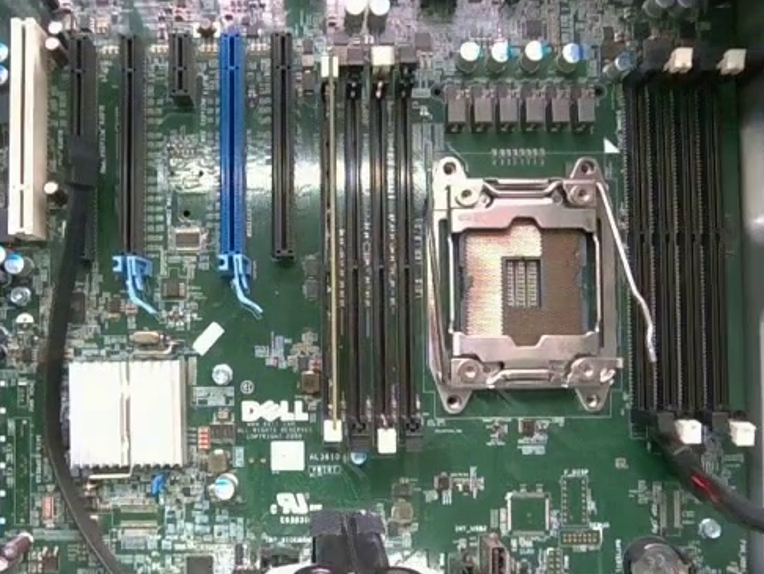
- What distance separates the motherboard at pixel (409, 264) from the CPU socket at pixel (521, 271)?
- 1.8 inches.
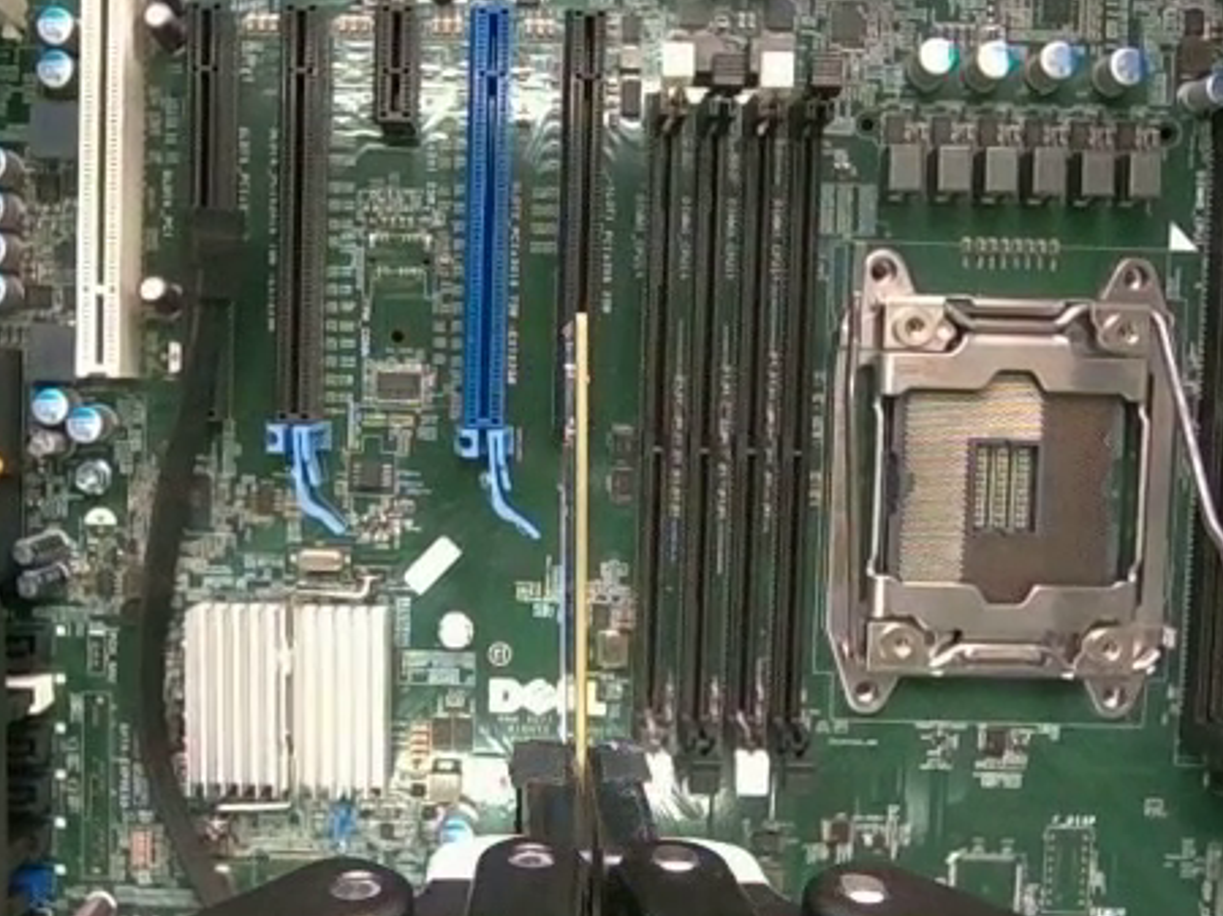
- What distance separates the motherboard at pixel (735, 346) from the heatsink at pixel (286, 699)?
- 4.9 inches.
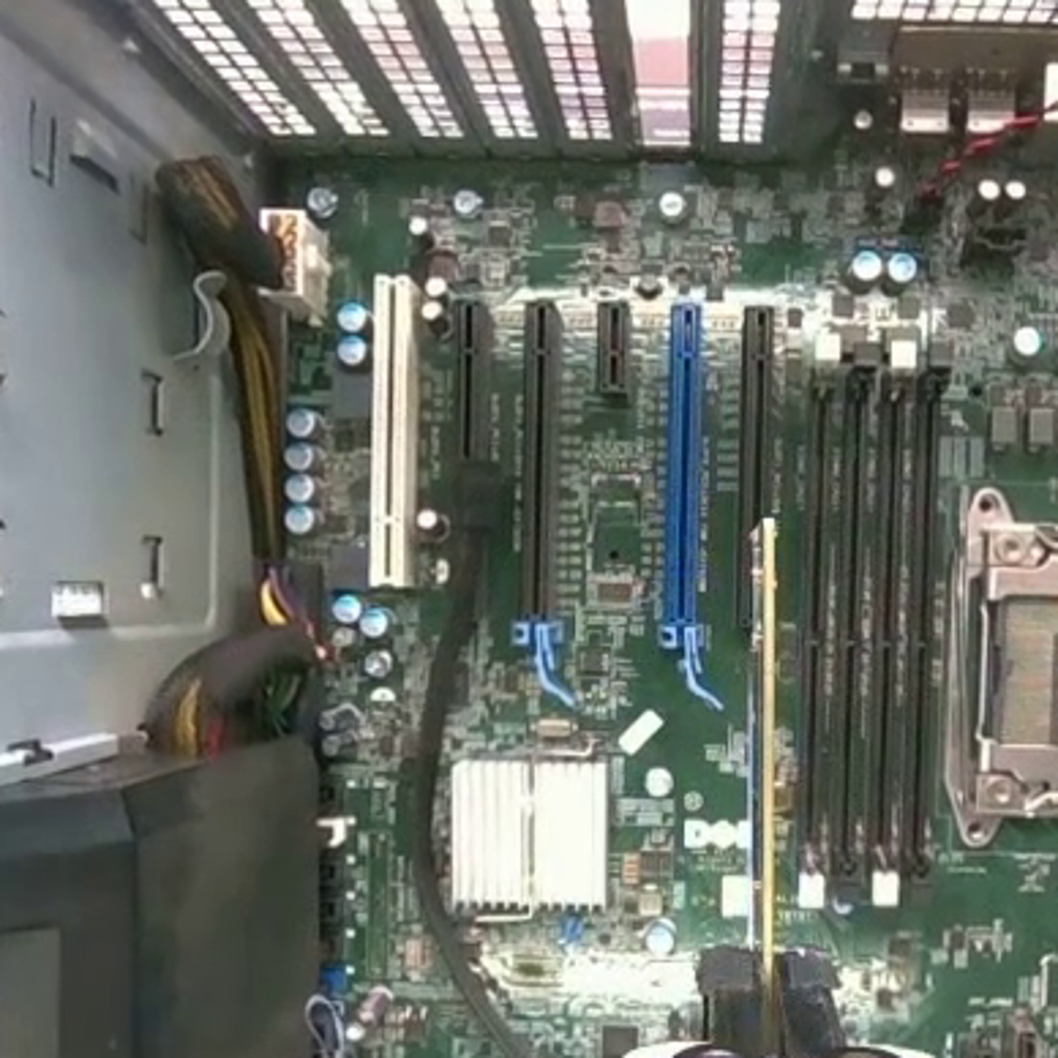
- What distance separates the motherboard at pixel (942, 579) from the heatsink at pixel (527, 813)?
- 5.4 inches.
